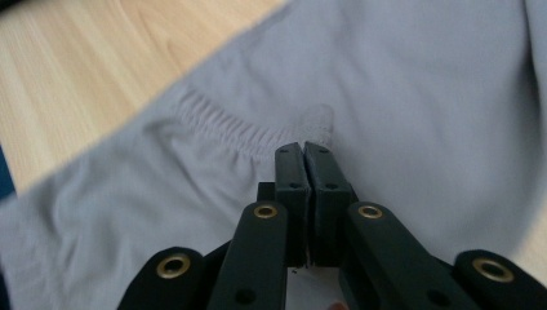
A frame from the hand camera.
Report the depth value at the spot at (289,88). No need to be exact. 177 mm.
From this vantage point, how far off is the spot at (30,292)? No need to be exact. 133 mm.
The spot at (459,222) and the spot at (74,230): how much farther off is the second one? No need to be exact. 28 mm.
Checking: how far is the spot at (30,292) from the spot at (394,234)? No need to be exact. 165 mm.
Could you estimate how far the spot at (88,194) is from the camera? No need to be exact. 160 mm.
